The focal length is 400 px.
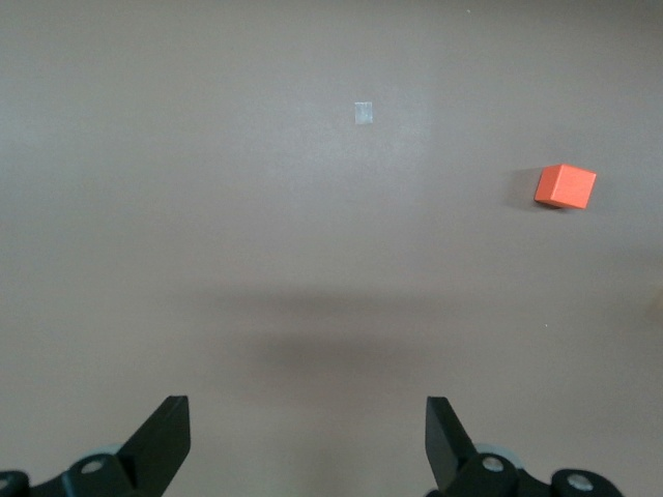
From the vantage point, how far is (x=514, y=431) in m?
0.619

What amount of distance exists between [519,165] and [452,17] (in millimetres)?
222

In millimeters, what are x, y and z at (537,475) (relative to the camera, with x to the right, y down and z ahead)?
(319, 352, 628)

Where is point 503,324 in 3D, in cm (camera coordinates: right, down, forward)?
(25.2, 10.7, 59.7)

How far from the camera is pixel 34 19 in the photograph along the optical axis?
0.546 metres

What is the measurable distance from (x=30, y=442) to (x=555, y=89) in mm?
948

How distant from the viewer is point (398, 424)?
61.9 cm

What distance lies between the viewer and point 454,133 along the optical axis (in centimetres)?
56.1

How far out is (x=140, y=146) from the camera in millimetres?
567

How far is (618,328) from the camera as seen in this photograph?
1.955 ft

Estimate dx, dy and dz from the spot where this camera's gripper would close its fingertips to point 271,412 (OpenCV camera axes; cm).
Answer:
(-8.7, 18.4, 45.4)

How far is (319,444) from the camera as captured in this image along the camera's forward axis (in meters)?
0.625

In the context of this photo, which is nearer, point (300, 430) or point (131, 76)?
point (131, 76)

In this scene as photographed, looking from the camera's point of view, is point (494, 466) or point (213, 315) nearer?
point (494, 466)

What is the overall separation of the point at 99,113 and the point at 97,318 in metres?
0.300

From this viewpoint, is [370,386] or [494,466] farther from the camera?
[370,386]

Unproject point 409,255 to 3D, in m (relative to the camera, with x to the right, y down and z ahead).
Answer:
(0.109, 0.003, 0.585)

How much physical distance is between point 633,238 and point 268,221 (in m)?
0.530

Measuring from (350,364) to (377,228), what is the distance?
8.28 inches

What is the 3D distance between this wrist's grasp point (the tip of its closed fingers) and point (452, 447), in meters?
0.066

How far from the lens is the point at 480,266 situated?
58.6 cm

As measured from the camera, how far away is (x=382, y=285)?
59.1cm

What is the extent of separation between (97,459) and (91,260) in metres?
0.570

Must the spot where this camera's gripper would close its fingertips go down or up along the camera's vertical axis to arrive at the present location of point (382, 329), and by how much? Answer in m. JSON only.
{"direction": "down", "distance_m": 0.052}

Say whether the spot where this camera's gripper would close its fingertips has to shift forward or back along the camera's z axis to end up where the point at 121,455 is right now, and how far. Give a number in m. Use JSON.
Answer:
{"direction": "back", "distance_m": 0.051}
